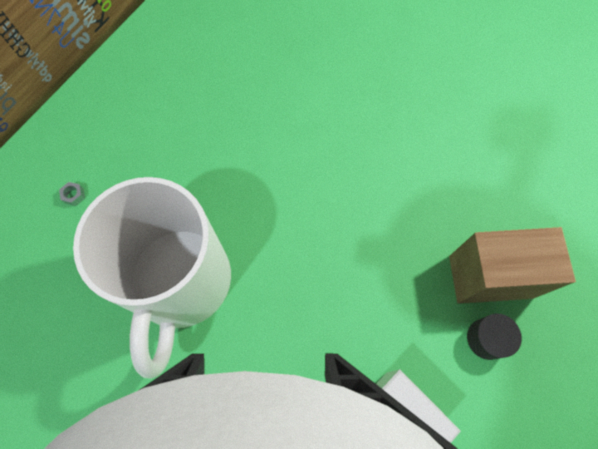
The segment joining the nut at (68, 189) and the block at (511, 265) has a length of 33.5cm.
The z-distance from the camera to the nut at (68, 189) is 38.3cm.
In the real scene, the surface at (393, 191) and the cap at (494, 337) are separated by 13.3cm, point to point.
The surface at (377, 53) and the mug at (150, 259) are 26.8cm apart.
